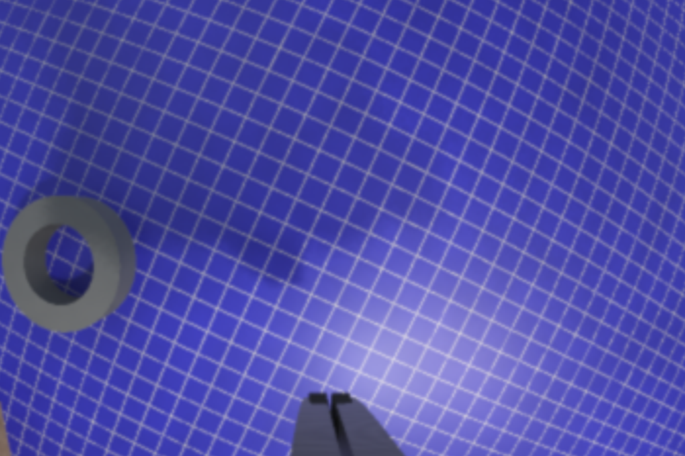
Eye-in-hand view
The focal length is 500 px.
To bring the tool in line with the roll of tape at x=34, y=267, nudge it left.
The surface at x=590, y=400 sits 6.0 in from the gripper's fingertips.
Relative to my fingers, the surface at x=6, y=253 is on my left.
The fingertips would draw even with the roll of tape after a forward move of 2.5 in.
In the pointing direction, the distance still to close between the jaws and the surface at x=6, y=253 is 2.2 in.
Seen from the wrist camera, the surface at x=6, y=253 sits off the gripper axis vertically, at 1.4 in up.
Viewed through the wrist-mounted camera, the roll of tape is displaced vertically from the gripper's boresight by 1.2 in up.
